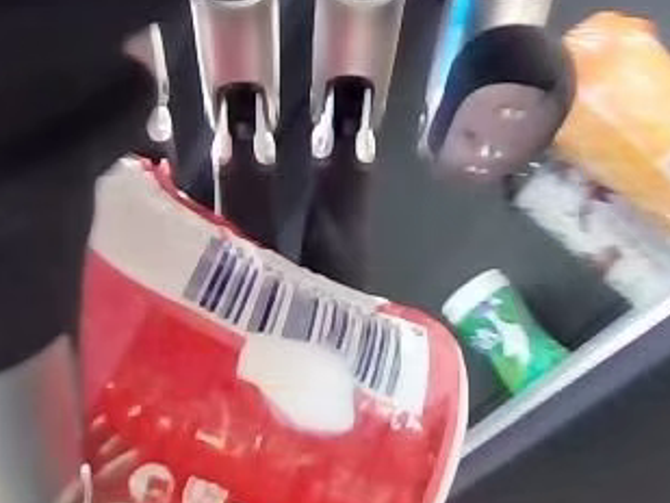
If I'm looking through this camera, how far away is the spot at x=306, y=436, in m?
0.103 metres.
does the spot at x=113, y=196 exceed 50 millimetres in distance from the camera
Yes.
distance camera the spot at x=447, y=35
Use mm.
123 millimetres.
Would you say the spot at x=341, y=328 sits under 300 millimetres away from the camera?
Yes.
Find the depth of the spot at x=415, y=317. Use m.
0.121 metres.
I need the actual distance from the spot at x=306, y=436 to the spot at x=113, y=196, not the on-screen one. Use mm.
49 millimetres.
